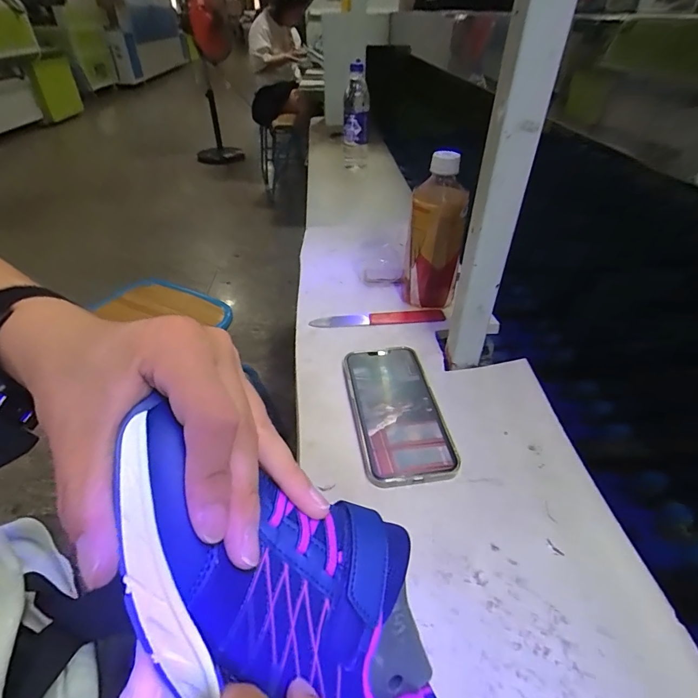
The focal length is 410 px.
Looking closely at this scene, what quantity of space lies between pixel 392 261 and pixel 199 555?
484mm

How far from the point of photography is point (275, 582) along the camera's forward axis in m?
0.18

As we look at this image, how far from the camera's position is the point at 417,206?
470mm

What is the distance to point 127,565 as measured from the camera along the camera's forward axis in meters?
0.15

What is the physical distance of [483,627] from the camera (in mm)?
269

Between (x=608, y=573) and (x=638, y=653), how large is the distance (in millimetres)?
49

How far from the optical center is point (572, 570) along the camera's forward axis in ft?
0.98

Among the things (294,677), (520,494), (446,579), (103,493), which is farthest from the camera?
(520,494)

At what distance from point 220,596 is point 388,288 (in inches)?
18.55

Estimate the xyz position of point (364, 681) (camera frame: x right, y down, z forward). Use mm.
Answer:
(7, 156, 194)

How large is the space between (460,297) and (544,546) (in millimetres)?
230

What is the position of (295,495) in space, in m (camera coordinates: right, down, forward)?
(-0.026, 0.072, 0.203)

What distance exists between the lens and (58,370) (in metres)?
0.18

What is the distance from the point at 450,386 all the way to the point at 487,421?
0.184ft

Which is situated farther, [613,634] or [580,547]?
[580,547]

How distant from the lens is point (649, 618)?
0.27 meters

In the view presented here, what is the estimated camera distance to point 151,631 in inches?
6.03

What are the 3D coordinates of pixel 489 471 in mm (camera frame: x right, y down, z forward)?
(123, 107, 362)

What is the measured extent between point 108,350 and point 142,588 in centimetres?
9.6

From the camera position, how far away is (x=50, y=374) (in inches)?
7.23

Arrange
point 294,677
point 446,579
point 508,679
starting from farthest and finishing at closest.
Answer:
1. point 446,579
2. point 508,679
3. point 294,677

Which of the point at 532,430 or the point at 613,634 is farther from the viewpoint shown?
the point at 532,430

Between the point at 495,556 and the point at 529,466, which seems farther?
the point at 529,466
